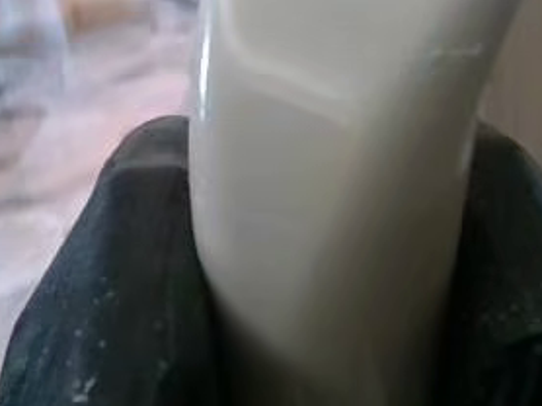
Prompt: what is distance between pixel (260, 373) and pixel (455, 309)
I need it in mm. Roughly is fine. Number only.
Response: 16

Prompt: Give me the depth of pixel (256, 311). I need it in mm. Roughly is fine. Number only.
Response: 62

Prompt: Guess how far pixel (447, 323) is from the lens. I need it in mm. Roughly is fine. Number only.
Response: 66

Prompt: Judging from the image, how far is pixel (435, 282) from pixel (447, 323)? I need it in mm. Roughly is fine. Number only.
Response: 5

